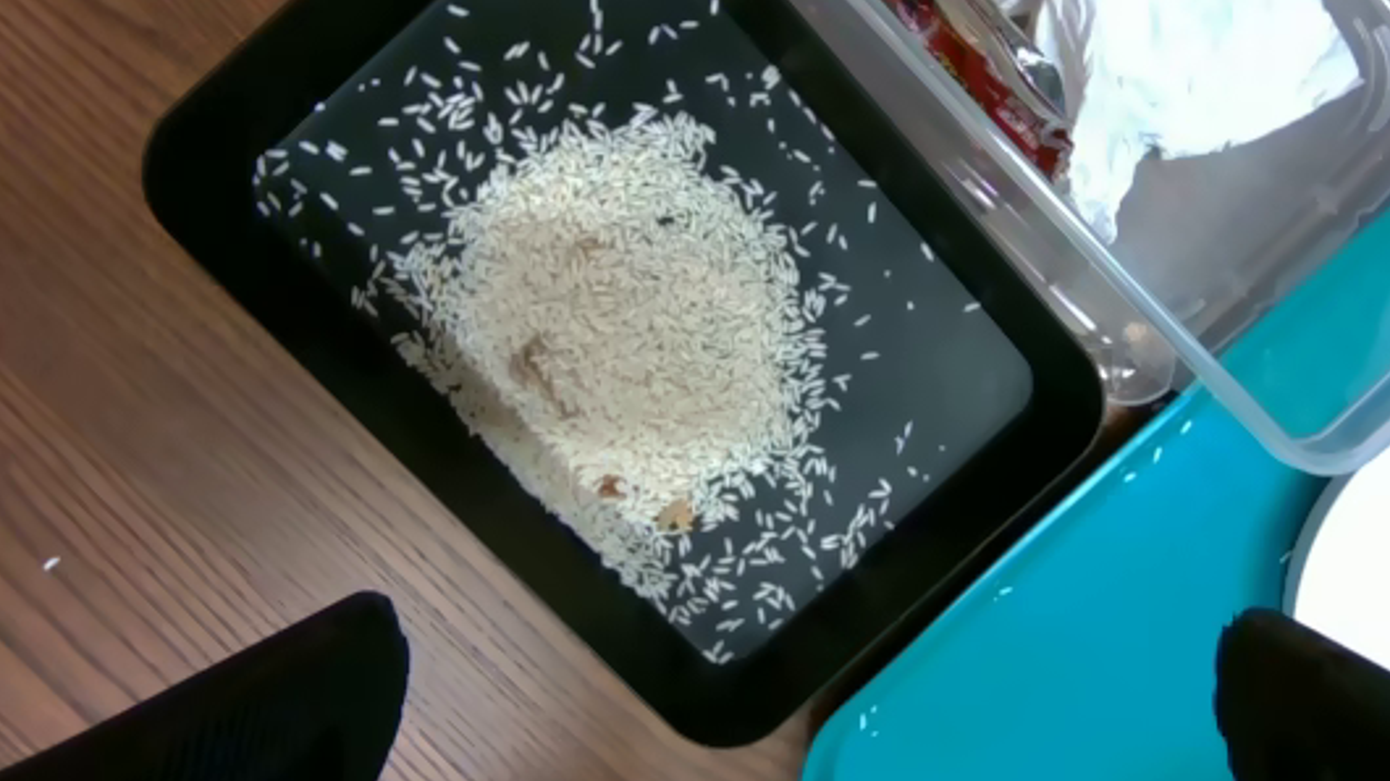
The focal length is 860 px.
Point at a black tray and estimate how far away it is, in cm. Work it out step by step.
Pixel: (302, 58)
Opposite edges: (420, 478), (857, 86)
Size in pixels = √((857 − 420)² + (478 − 86)²) = 587 px
Actual size ≈ 19.9 cm
Depth = focal length × actual size / size in pixels = 860 × 19.9 / 587 = 29.2 cm
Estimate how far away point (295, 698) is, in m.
0.07
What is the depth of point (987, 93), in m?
0.27
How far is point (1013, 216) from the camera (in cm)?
29.1
